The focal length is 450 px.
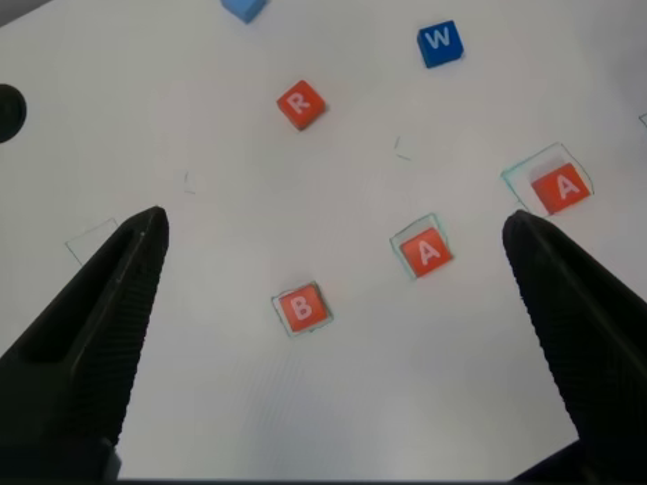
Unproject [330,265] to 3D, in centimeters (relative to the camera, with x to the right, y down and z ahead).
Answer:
(0.5, 1.9, 37.4)

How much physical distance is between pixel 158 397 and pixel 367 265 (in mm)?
205

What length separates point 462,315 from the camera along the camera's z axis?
1.198ft

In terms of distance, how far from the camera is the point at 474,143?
0.382m

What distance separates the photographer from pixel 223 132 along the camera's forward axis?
1.280ft

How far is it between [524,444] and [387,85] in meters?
0.310

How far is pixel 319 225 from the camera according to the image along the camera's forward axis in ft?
1.239

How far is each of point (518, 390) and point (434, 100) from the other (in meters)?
0.245

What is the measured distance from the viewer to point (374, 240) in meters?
0.375

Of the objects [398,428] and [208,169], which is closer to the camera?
[398,428]

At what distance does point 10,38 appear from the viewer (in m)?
0.408

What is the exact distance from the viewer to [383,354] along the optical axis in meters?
0.363

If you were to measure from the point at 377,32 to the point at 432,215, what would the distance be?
170 mm

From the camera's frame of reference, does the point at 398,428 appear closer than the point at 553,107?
Yes

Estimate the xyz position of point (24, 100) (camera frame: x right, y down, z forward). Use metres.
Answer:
(-0.280, -0.133, 0.399)

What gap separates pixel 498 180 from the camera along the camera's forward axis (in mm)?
378

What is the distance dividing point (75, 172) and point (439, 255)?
32.6cm

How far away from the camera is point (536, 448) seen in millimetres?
350

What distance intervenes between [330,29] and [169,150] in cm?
17.9

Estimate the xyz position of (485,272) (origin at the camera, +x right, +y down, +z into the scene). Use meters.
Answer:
(0.130, 0.024, 0.369)
